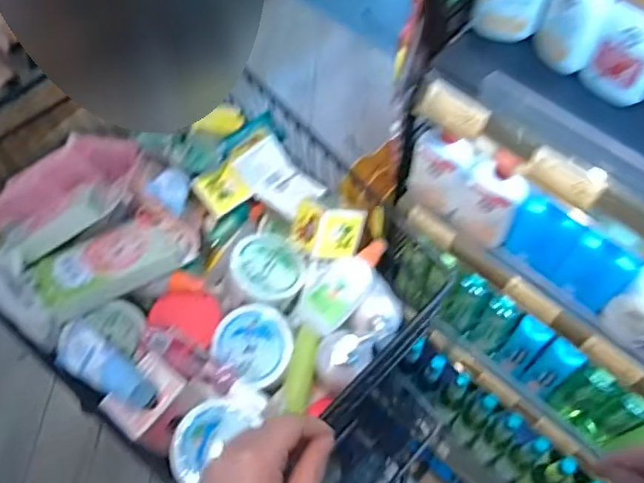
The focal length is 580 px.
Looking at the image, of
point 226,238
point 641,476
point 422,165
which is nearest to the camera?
point 641,476

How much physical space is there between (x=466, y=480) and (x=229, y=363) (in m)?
0.79

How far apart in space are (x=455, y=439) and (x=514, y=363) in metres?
0.35

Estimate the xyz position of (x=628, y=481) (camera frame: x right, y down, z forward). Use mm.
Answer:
(158, 124, 298)

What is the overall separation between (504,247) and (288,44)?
1.63 m

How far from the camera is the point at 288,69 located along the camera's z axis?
7.070ft

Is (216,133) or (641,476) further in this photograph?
(216,133)

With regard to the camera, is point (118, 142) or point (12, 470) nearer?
point (118, 142)

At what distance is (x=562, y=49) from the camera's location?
0.55 meters

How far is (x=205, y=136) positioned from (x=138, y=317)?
11.06 inches

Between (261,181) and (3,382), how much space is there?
1.15m

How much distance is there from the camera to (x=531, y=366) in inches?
34.36

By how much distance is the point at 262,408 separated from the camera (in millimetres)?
624

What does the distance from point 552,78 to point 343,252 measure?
0.31 meters

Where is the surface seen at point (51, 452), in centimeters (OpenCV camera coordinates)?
(-67.4, 52.5, 144.8)

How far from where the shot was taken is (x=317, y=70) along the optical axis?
2.16 meters

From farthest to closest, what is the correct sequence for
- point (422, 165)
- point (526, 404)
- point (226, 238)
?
point (526, 404)
point (226, 238)
point (422, 165)

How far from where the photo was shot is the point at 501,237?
693mm

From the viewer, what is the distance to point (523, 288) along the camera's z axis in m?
0.70

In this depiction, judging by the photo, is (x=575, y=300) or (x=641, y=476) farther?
(x=575, y=300)

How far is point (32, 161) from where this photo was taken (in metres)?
0.75

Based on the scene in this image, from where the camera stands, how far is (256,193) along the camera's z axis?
0.80m

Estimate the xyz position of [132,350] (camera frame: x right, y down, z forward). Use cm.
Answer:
(-22.6, 13.0, 69.2)
